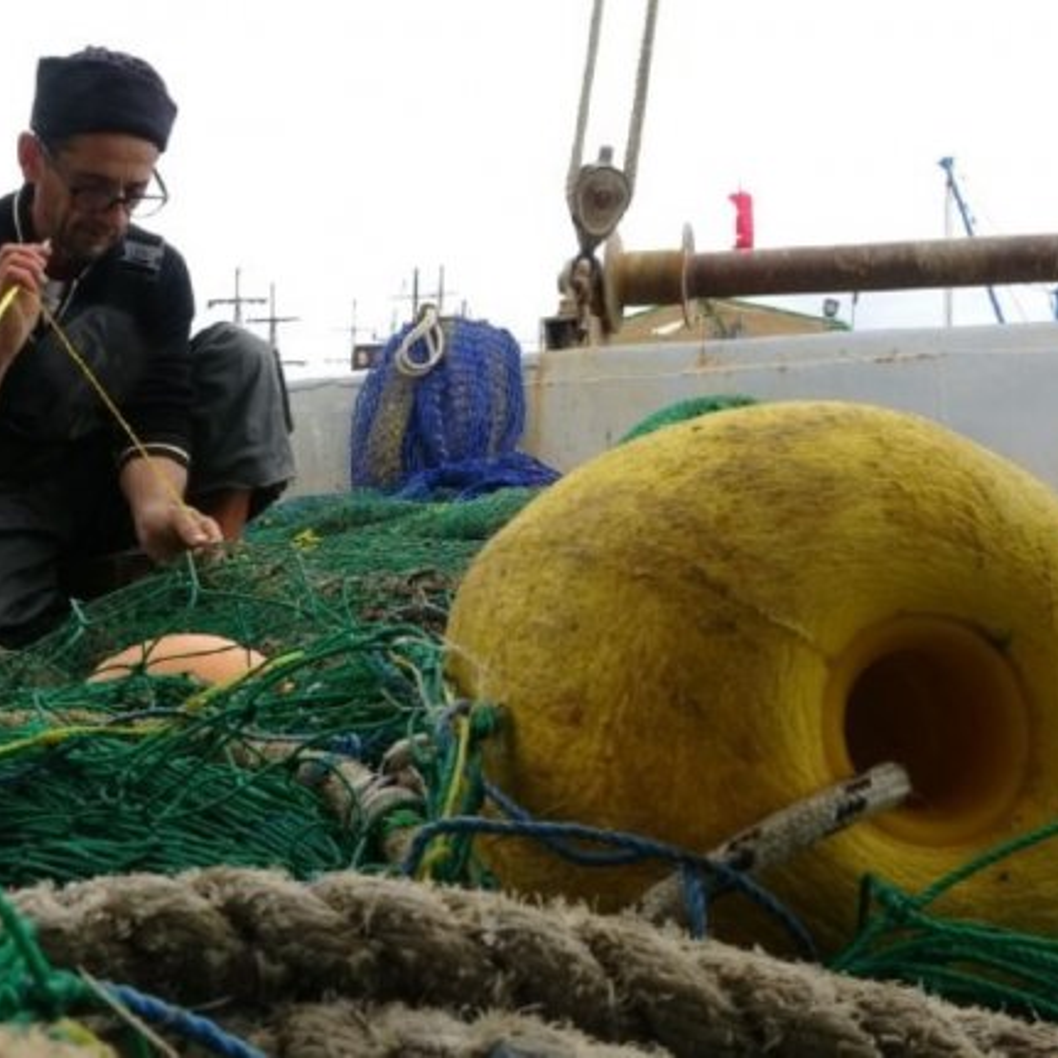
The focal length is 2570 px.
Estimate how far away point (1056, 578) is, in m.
2.445
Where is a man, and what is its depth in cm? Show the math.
Location: (60, 384)
Edge pixels: (1, 639), (133, 60)
Apparent size = √((133 - 1)² + (639 - 60)²) = 594 px
True size ≈ 100.6 cm
Distance from the camera = focal length · true size / apparent size = 2570 · 100.6 / 594 = 435.3 cm
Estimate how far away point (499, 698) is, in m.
2.480
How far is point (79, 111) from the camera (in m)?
4.227
